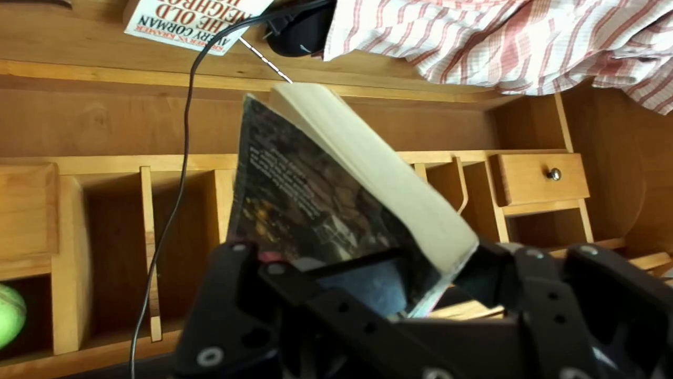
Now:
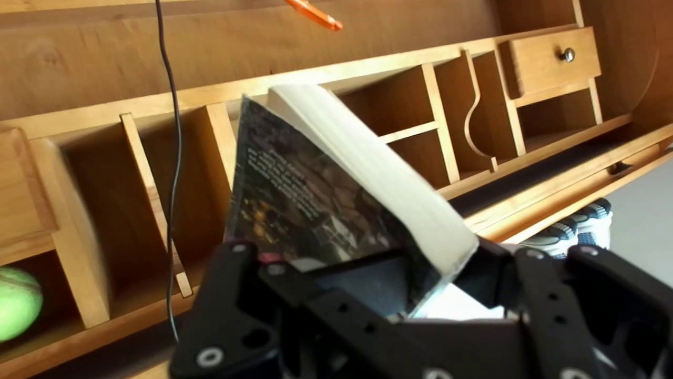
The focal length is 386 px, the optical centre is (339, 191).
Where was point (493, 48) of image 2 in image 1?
[483, 159]
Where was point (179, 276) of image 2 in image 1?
[153, 319]
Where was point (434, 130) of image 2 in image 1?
hidden
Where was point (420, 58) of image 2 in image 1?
[413, 158]
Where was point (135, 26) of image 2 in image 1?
[175, 103]
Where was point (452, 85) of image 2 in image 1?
[442, 186]
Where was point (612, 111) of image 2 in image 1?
[605, 234]
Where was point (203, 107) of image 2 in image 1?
[211, 171]
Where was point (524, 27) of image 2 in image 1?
[517, 147]
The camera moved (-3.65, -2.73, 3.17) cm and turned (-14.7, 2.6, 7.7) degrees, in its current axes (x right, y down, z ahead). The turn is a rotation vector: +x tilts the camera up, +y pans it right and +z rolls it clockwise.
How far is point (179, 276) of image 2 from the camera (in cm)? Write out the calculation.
Match in image 1: (153, 319)
Lens distortion: small
With the camera's turn undone = (153, 319) rotated by (14.7, -2.6, -7.7) degrees = (154, 241)
Disparity in y = 241 - 276 = -35 px
Pixels from centre = 241 - 191 = 50 px
Depth = (focal length * move down - pixels from centre * move ahead) / disparity = (386 * (-2.73) - 50 * 3.17) / (-35) = (-1053.78 - 158.5) / (-35) = -1212.28 / (-35) = 34.6 cm
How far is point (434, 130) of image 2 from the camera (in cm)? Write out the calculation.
Match in image 1: hidden, so can't triangulate
Depth: about 49.4 cm
